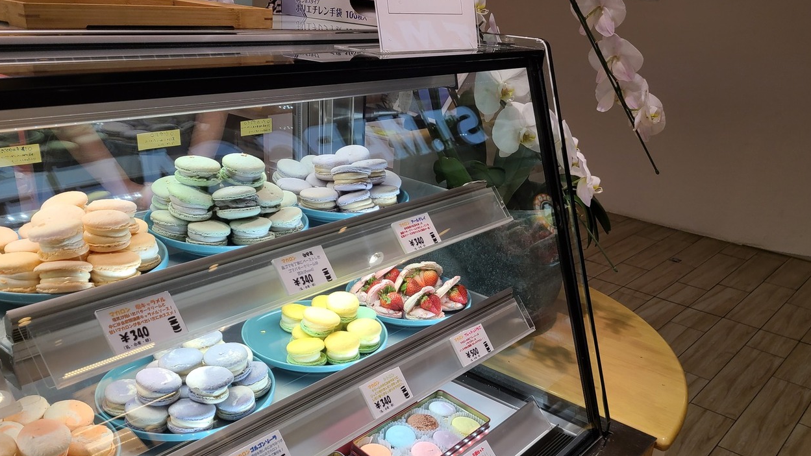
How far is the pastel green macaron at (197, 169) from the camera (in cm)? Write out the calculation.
Edges: (174, 170), (220, 169)
Real size: about 6.1 cm
Size in pixels = sqrt((220 - 174)^2 + (170 - 169)^2) = 46 px
Focal length: about 710 px
Depth = focal length * real size / size in pixels = 710 * 6.1 / 46 = 94.2 cm
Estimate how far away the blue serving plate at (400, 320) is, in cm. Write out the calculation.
Edges: (344, 288), (472, 300)
Real size: about 22.9 cm
Size in pixels = sqrt((472 - 344)^2 + (300 - 288)^2) = 129 px
Depth = focal length * real size / size in pixels = 710 * 22.9 / 129 = 126.0 cm
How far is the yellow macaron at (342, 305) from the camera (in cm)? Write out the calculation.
Edges: (326, 306), (359, 306)
Real size: about 5.3 cm
Size in pixels = 359 - 326 = 33 px
Depth = focal length * real size / size in pixels = 710 * 5.3 / 33 = 114.0 cm
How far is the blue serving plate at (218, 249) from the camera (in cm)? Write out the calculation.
Edges: (148, 224), (309, 226)
Real size: about 22.4 cm
Size in pixels = sqrt((309 - 148)^2 + (226 - 224)^2) = 161 px
Depth = focal length * real size / size in pixels = 710 * 22.4 / 161 = 98.8 cm
